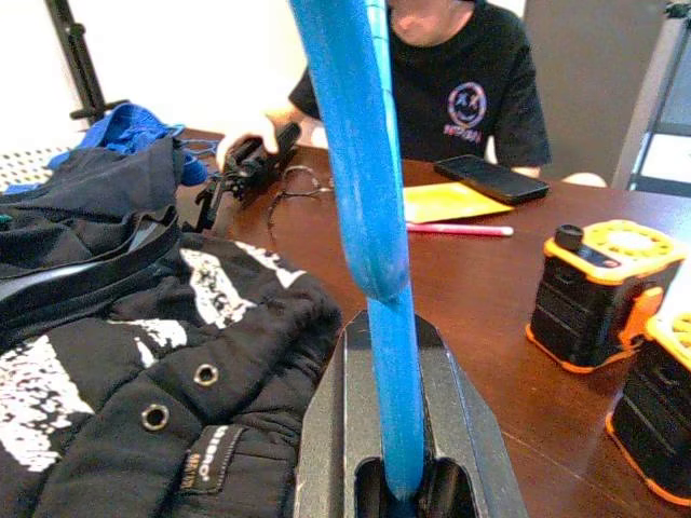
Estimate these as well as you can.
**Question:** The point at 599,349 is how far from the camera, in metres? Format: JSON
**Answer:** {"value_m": 0.281}

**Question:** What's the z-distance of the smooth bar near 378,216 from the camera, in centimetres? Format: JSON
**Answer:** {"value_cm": 5.4}

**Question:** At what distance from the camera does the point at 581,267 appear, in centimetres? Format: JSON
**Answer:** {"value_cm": 26.9}

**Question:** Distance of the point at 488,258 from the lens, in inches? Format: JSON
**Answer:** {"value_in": 16.7}

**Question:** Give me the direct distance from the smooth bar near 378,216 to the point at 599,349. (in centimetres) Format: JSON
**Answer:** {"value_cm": 28.6}

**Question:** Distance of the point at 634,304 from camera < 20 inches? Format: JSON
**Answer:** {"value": true}

